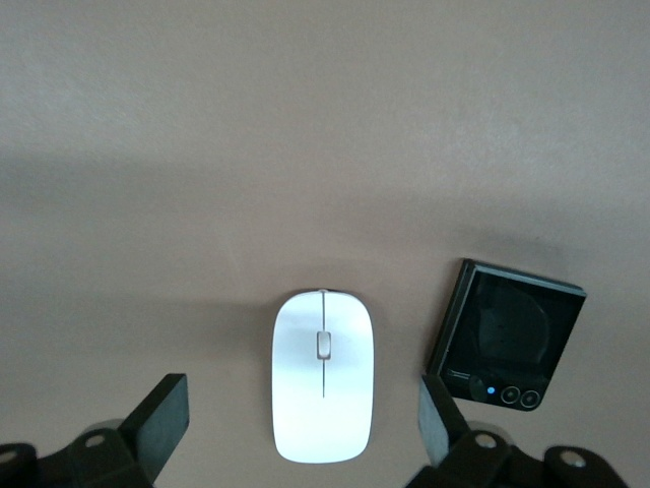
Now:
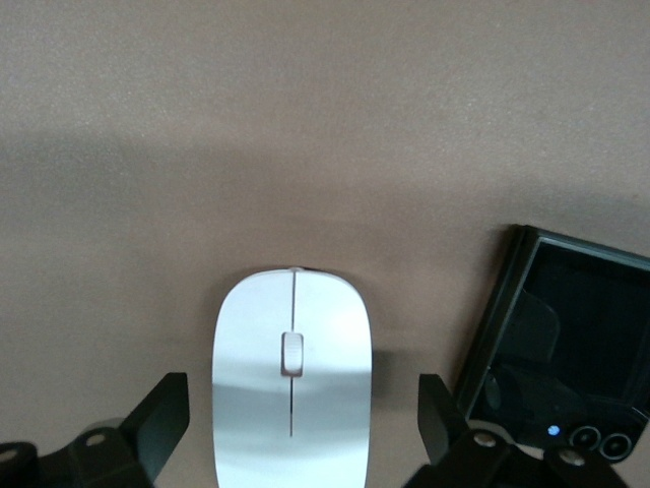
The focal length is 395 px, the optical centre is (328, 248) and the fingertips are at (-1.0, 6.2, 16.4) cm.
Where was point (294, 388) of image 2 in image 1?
[325, 366]
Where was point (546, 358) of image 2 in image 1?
[484, 343]
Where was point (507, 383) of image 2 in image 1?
[459, 360]
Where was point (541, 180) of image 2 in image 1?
[478, 230]
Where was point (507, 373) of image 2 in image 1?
[459, 353]
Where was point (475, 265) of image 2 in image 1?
[438, 285]
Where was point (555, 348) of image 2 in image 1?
[489, 337]
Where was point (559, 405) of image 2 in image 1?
[493, 373]
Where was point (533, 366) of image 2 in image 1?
[476, 348]
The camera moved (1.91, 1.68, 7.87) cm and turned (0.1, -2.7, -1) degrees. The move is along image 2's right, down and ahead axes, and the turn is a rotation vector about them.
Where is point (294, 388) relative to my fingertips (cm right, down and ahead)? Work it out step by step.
Match in image 1: (325, 366)
Lens distortion: small
With the camera's turn undone = (325, 366) rotated by (-0.1, 2.7, 1) degrees = (342, 367)
Parallax in x = 342 - 294 = 48 px
Pixels from centre = 342 - 328 = 14 px
Depth = (focal length * move right - pixels from centre * move ahead) / parallax = (395 * 1.91 - 14 * 7.87) / 48 = (754.45 - 110.18) / 48 = 644.27 / 48 = 13.4 cm
Right of the camera = (x - centre x) * depth / focal length = (294 - 328) * 13.4 / 395 = -1.2 cm
Down from the camera = (y - centre y) * depth / focal length = (388 - 248) * 13.4 / 395 = 4.7 cm
From the fingertips = (right, down, depth) - fingertips = (-1.2, 4.7, 13.4) - (-1.0, 6.2, 16.4) = (-0.2, -1.5, -3.0) cm
Between the fingers? maybe
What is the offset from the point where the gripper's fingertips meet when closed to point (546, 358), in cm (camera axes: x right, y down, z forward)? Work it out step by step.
Match in image 1: (484, 343)
Lens distortion: small
With the camera's turn undone = (484, 343) rotated by (-0.1, 2.7, 1) degrees = (504, 349)
Parallax in x = 504 - 546 = -42 px
Pixels from centre = 504 - 328 = 176 px
Depth = (focal length * move right - pixels from centre * move ahead) / parallax = (395 * 1.91 - 176 * 7.87) / (-42) = (754.45 - 1385.12) / (-42) = -630.67 / (-42) = 15.0 cm
Right of the camera ≈ 8.4 cm
Down from the camera ≈ 4.2 cm
From the fingertips = (right, down, depth) - fingertips = (8.4, 4.2, 15.0) - (-1.0, 6.2, 16.4) = (9.4, -2.0, -1.4) cm
Between the fingers? no
